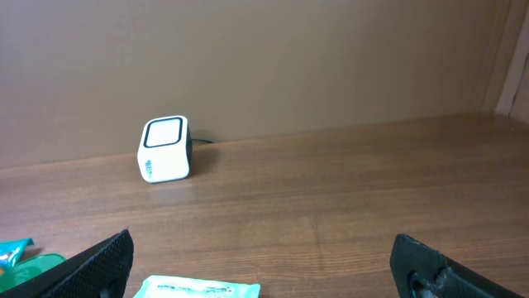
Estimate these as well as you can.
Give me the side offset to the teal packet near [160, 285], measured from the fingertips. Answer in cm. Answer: 10.3 centimeters to the left
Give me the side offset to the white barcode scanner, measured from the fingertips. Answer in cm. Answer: 17.9 centimeters to the left
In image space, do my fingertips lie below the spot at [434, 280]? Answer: no
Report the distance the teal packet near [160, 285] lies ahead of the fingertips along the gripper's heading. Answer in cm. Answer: 11.4 centimeters
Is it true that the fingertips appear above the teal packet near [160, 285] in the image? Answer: yes
